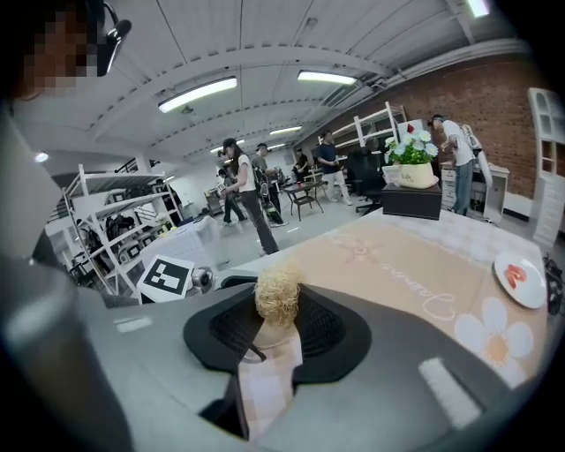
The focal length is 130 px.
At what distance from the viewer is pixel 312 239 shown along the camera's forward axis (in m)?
0.43

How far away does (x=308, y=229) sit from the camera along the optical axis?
2227 millimetres

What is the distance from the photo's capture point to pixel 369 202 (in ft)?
8.00

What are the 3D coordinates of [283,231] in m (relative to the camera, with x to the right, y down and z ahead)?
(0.034, 0.212, 2.401)

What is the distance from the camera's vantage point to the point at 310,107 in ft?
10.66

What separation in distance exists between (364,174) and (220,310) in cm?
250.1

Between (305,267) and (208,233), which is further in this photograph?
(208,233)

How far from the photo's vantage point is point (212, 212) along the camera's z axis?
182.39 inches

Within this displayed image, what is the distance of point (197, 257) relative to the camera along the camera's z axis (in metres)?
1.23

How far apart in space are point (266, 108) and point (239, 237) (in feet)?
10.97

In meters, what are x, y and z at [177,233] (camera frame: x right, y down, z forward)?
(-1.146, 0.148, 1.229)

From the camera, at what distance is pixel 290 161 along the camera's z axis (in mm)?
4429

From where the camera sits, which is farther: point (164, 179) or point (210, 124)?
point (210, 124)

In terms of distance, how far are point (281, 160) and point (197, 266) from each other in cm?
414.0

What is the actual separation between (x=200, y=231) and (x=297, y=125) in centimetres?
475.7

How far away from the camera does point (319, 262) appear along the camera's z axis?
32.1 centimetres

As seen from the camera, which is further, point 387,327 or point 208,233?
point 208,233
